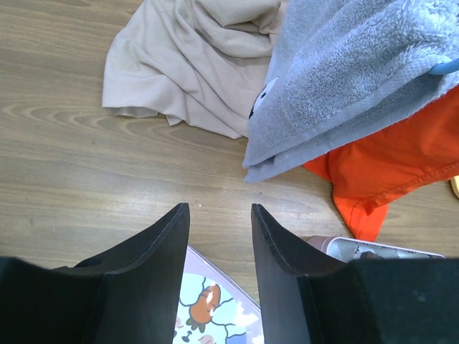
Would the fingertips overshoot the level of the beige cloth near [188, 60] were the gripper moved 400 millimeters forward along its axis? -> Yes
Which way does the beige cloth near [188, 60] need to move relative to the camera to reach the grey towel near [351, 61], farther or closer? -> closer
Someone wants to drag the grey towel near [351, 61] to the beige cloth near [188, 60]. Do they drag it right or left in the picture? -> left
